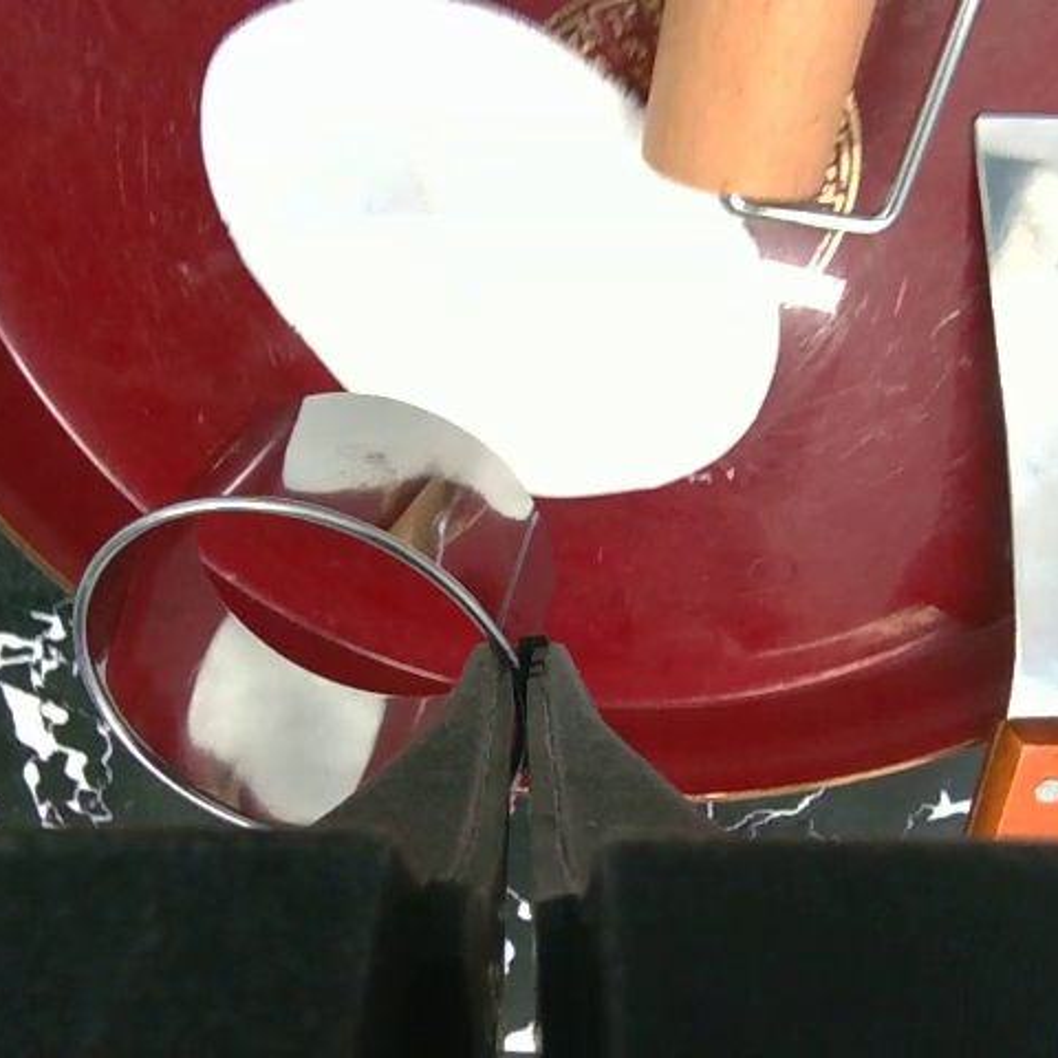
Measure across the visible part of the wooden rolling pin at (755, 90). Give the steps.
True size ≈ 2.9 cm
Opposite edges: (653, 73), (844, 105)
Apparent size = √((844 - 653)² + (105 - 73)²) = 194 px
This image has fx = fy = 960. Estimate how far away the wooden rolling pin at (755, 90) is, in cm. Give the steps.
Distance from the camera = focal length × true size / apparent size = 960 × 2.9 / 194 = 14.4 cm
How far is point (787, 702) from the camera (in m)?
0.249
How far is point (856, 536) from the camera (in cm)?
22.3
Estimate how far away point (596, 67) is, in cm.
16.4
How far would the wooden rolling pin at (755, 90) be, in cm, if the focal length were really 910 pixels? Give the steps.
Distance from the camera = focal length × true size / apparent size = 910 × 2.9 / 194 = 13.6 cm
